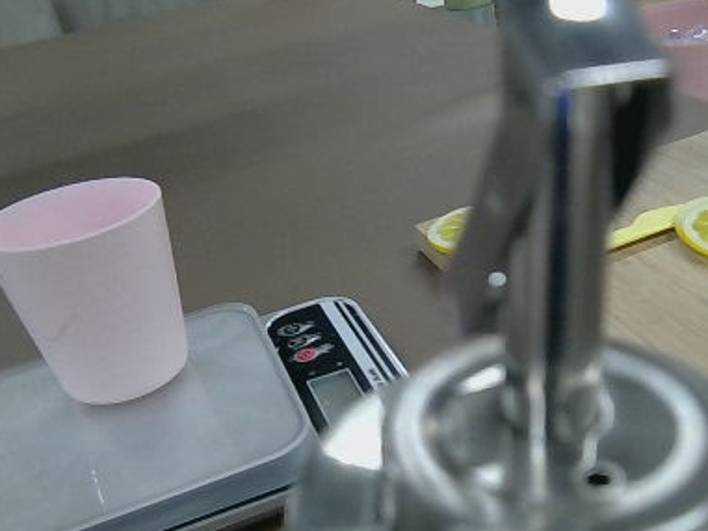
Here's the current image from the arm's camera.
[request] Looking at this photo, what's the depth of point (231, 318)? Tell me briefly.
[reply] In this image, the depth of point (231, 318) is roughly 451 millimeters.
[request] Need depth of point (402, 75) from the camera. Tell me briefly.
[reply] The depth of point (402, 75) is 932 millimeters.
[request] Is the camera more than 75 millimeters away from point (467, 249)? Yes or no?
[reply] yes
[request] Distance from camera: which is greater, point (630, 95) or point (8, 520)? Tell me briefly.
[reply] Between point (630, 95) and point (8, 520), the object deeper in the scene is point (8, 520).
[request] How far is point (218, 483) from where the picture was taken? Tell me briefly.
[reply] Point (218, 483) sits 337 millimeters from the camera.
[request] Camera distance of point (380, 56)? Tell me briefly.
[reply] The distance from the camera to point (380, 56) is 1008 millimeters.
[request] dist point (380, 56) to point (630, 95)? Tell me briefly.
[reply] The estimated distance from point (630, 95) to point (380, 56) is 928 millimeters.
